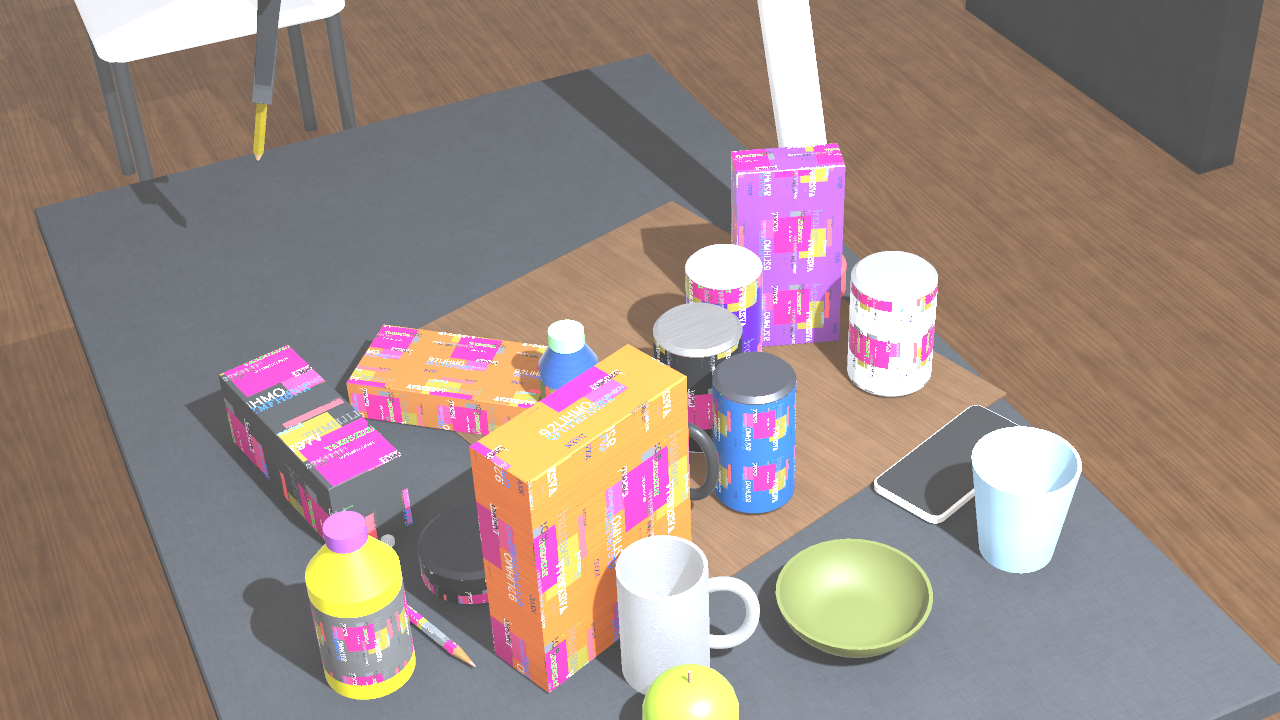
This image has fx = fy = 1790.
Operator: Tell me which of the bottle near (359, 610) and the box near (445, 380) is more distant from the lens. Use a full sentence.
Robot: Between the bottle near (359, 610) and the box near (445, 380), the object deeper in the scene is the box.
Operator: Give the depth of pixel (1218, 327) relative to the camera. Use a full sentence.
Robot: The distance from the camera to pixel (1218, 327) is 3.07 m.
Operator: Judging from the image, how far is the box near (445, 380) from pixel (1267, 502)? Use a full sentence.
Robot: In the real scene, the box near (445, 380) and pixel (1267, 502) are separated by 1.63 m, point to point.
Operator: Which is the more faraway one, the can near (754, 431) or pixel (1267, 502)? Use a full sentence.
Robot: Depth comparison of the can near (754, 431) and pixel (1267, 502): the farther is pixel (1267, 502).
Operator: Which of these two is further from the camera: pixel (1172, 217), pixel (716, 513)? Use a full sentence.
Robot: Of pixel (1172, 217) and pixel (716, 513), the more remote from the camera is pixel (1172, 217).
